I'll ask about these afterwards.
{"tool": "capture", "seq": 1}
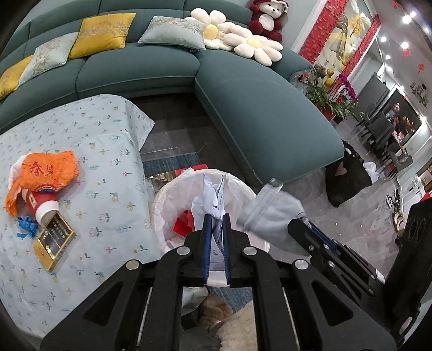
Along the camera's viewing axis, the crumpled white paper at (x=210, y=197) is 0.139 m out.
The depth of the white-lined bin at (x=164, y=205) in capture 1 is 0.325 m.
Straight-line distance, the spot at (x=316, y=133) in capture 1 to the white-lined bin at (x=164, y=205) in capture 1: 0.740 m.
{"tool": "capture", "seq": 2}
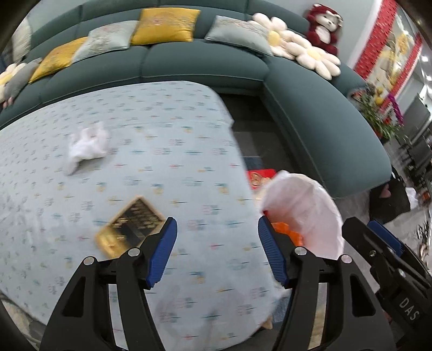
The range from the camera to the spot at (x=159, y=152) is 0.269 m.
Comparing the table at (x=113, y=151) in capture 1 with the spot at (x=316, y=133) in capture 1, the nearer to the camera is the table at (x=113, y=151) in capture 1.
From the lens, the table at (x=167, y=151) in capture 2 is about 0.272 m away.
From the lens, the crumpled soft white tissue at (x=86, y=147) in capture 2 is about 0.211 m away.
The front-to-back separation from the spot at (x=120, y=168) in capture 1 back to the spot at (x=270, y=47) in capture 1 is 0.778 m.
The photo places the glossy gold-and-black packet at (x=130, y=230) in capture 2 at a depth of 0.183 m.
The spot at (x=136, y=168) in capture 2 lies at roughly 0.244 m from the camera.
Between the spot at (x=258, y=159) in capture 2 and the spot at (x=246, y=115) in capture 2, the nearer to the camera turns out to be the spot at (x=258, y=159) in capture 2.
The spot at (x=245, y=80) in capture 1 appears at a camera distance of 0.728 m.
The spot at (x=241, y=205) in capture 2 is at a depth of 0.242 m.
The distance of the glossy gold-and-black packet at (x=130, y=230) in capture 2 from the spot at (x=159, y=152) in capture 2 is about 0.139 m.
